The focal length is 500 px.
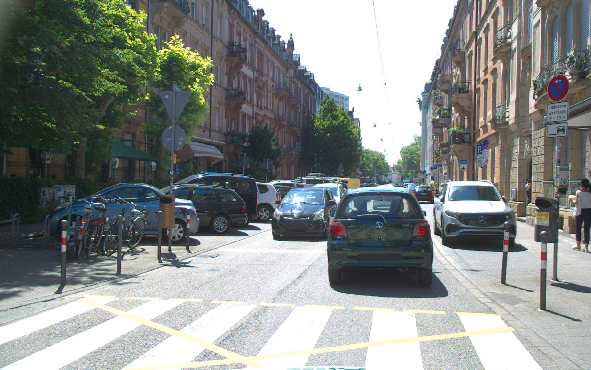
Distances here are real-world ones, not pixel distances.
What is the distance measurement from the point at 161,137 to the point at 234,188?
975 cm

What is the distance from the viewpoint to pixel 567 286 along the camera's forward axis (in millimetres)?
7539

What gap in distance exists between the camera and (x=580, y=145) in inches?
604

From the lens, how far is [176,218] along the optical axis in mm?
11430

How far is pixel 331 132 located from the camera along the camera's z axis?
235ft

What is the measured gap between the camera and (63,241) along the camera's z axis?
11.0 metres

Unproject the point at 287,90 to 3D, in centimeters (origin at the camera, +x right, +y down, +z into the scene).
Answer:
(-158, -1062, 6043)

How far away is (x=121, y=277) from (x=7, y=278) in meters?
1.69

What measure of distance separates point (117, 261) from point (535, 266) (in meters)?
8.13

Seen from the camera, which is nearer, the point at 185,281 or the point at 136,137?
the point at 185,281

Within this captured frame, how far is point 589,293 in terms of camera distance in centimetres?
703

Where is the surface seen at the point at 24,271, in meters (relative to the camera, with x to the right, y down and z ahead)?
(-4.64, 1.43, 8.36)

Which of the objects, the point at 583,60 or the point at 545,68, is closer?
the point at 583,60

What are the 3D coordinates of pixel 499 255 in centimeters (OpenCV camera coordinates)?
(449, 157, 1123)

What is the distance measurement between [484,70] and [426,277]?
27973mm

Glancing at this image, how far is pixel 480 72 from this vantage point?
112ft

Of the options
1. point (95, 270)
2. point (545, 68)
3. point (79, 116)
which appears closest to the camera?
point (95, 270)

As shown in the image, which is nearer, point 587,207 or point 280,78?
point 587,207

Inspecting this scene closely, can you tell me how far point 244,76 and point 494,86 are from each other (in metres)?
25.2

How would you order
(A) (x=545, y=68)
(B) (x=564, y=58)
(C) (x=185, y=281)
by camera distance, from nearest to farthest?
(C) (x=185, y=281) → (B) (x=564, y=58) → (A) (x=545, y=68)

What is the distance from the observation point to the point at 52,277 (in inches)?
313

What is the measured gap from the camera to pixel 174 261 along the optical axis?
1022 cm

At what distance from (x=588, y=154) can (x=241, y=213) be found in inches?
405
